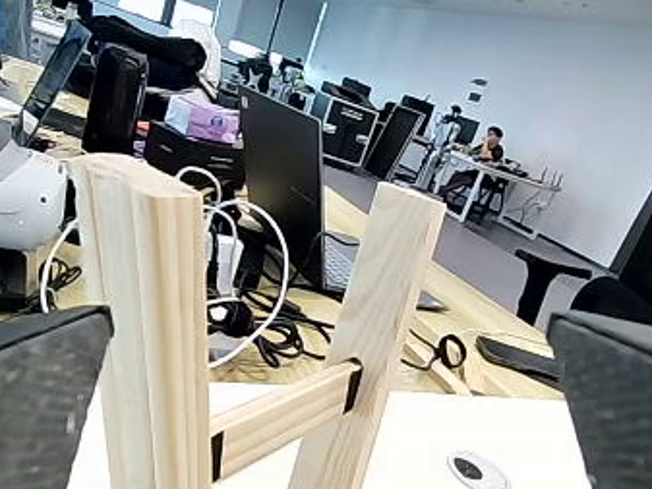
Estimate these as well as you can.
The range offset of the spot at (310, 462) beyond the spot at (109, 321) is 15.4 centimetres.
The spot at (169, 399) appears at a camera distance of 14.3 centimetres.
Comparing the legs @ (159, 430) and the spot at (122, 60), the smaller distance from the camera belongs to the legs @ (159, 430).
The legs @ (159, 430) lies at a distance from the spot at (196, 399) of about 1.2 centimetres.
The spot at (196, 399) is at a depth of 14.7 centimetres.
